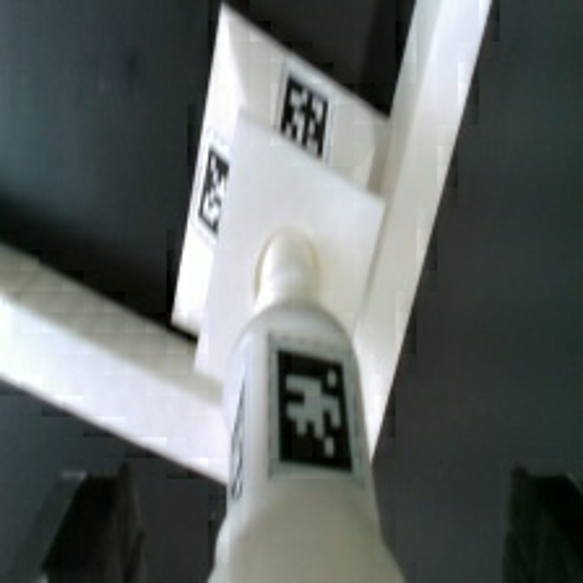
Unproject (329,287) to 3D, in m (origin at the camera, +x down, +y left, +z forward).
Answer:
(0.000, -0.013, 0.153)

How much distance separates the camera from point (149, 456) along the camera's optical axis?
22.6 centimetres

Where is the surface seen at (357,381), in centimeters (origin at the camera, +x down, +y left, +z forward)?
(1.3, -1.5, 10.2)

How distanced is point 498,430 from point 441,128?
0.405ft

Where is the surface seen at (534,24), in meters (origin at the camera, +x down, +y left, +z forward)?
(-0.073, -0.119, 0.205)

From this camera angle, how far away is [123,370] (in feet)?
0.60

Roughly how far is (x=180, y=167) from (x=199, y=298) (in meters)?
0.04

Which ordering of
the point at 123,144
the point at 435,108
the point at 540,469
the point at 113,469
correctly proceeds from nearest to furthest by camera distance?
the point at 435,108 < the point at 123,144 < the point at 113,469 < the point at 540,469

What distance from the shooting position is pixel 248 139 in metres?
0.14

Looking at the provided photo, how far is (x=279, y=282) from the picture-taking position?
0.438ft

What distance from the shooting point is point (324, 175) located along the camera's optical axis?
14.5 cm

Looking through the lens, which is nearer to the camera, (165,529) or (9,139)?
(9,139)

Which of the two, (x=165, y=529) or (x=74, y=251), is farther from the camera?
(x=165, y=529)

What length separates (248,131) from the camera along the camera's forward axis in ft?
0.46

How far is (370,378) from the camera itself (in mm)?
195

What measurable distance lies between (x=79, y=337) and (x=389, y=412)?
0.525ft

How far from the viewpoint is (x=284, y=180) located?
0.14m

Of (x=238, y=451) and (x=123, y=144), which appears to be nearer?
(x=238, y=451)

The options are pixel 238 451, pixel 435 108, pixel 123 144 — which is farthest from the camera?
pixel 123 144

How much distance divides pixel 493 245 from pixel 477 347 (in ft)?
0.11

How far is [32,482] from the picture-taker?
0.22 m

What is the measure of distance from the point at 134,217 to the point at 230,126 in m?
0.06
